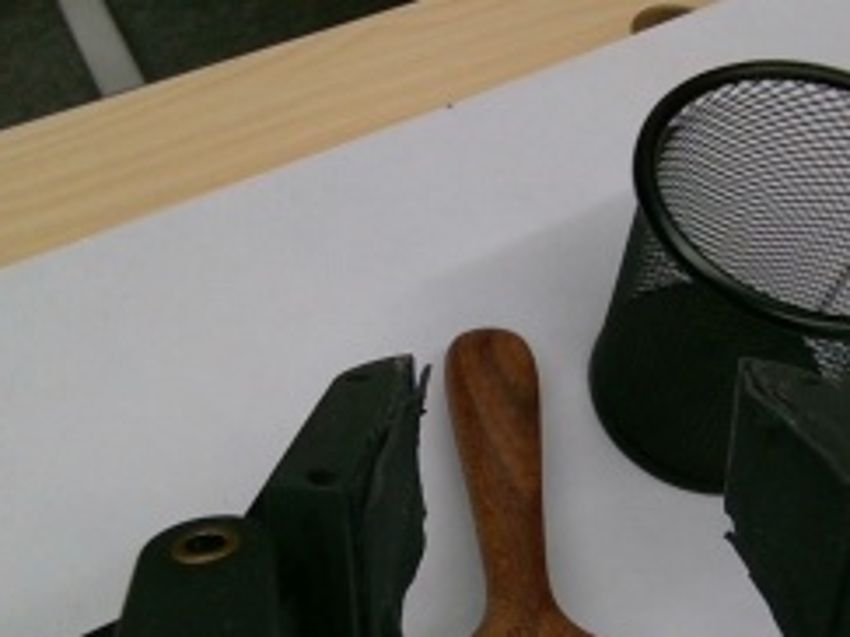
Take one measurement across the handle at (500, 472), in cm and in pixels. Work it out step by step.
Actual size ≈ 2.2 cm
Endpoints: (465, 477), (542, 467)
Size in the image = sqrt((542 - 465)^2 + (477 - 467)^2) = 78 px
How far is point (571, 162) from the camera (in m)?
0.315
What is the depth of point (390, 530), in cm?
9.1
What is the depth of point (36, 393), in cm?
24.9
